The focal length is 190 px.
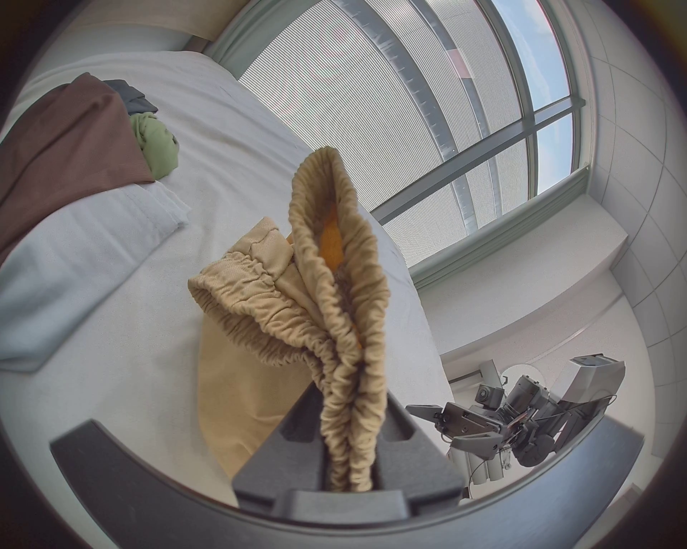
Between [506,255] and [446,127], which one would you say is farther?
[506,255]

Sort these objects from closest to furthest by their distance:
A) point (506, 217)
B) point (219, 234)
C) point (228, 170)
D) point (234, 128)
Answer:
point (219, 234) → point (228, 170) → point (234, 128) → point (506, 217)

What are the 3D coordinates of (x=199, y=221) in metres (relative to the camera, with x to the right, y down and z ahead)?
(-0.204, -0.075, 0.218)

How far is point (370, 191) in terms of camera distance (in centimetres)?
137.4

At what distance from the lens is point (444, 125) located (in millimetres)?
980

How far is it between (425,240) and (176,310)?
5.945ft

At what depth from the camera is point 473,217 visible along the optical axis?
1.475 m

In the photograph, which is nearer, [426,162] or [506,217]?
[426,162]

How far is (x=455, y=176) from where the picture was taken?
117.1 cm

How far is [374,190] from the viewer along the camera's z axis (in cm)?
137.0

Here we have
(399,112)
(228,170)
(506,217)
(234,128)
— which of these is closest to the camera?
(228,170)

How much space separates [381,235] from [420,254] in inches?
30.03

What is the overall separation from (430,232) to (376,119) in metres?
1.049

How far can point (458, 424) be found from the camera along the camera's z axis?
0.187m

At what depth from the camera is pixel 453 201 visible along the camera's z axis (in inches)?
53.47

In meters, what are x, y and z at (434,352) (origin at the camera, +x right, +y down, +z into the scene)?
(0.520, 0.443, 0.935)

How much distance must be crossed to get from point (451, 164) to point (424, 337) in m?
1.273

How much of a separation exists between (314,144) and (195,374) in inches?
51.34

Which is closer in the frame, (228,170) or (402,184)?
(228,170)

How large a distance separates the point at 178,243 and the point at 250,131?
47.7 centimetres

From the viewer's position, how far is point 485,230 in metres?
1.493

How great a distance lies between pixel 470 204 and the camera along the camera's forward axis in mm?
1383

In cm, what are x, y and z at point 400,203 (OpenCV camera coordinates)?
(45.5, -56.5, 137.6)
